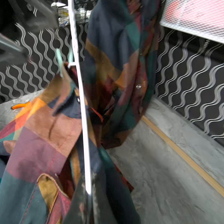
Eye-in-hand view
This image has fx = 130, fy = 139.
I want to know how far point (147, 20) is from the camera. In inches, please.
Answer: Point (147, 20) sits about 14.4 inches away.
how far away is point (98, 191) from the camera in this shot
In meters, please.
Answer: About 0.068 meters from the camera.
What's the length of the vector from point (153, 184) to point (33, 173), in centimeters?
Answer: approx 35.1 centimeters
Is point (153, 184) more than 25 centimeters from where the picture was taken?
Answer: Yes.
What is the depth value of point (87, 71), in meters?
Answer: Close to 0.309 meters.
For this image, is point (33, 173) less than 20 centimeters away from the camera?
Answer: Yes.
